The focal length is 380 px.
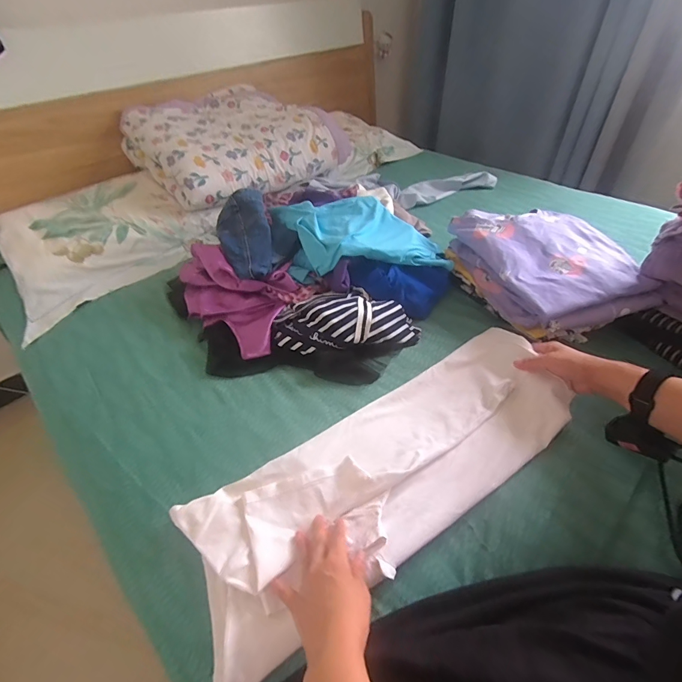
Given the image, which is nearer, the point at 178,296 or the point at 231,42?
the point at 178,296

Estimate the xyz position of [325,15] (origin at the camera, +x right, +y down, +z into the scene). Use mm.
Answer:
(-59, -1258, 1454)

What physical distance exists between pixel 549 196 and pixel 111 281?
1.252 metres

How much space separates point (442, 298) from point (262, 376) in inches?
15.93

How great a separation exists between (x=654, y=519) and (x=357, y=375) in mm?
442

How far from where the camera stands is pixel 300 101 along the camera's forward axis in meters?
1.583

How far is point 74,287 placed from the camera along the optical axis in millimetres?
891

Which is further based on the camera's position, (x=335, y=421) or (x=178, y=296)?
(x=178, y=296)

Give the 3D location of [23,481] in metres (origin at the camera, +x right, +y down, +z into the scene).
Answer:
(-1.268, 0.561, 1.501)

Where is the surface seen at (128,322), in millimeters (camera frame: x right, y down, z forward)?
(-462, -41, 817)

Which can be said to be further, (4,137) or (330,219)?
(4,137)

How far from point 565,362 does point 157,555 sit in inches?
24.47

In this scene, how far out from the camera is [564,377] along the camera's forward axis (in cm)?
55.6

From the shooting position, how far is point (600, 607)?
12.88 inches

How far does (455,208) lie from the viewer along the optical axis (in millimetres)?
1136

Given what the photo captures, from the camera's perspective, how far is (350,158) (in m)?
1.246

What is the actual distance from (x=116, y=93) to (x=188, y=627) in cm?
138.4

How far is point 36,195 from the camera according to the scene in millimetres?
1065

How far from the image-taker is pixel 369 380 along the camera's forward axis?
0.656m

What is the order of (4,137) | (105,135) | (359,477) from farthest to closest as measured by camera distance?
(105,135) → (4,137) → (359,477)

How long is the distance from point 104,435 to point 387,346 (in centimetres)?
50.1

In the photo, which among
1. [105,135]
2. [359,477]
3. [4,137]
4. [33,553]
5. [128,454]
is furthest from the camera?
[33,553]

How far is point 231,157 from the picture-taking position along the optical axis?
100.6 centimetres
